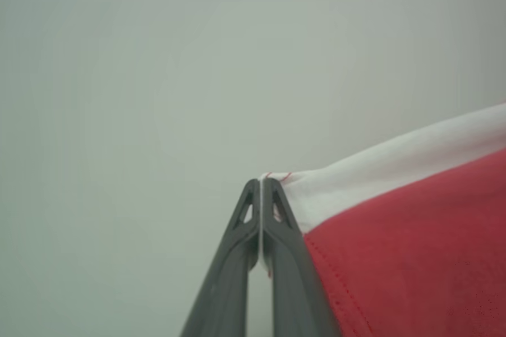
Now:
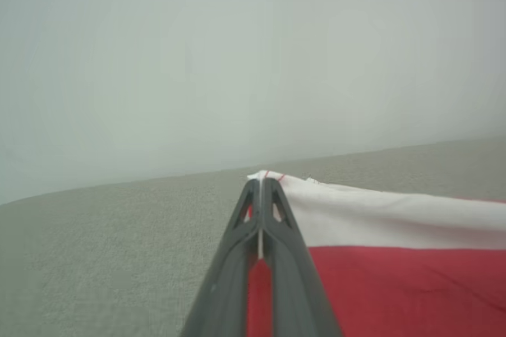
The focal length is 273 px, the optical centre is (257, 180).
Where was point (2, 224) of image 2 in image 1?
out of view
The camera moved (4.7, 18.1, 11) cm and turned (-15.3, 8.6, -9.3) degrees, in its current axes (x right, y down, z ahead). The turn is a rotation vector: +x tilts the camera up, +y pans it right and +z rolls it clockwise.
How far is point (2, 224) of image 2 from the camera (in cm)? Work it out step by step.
In image 1: out of view, so can't triangulate
Estimated depth ≈ 31.2 cm
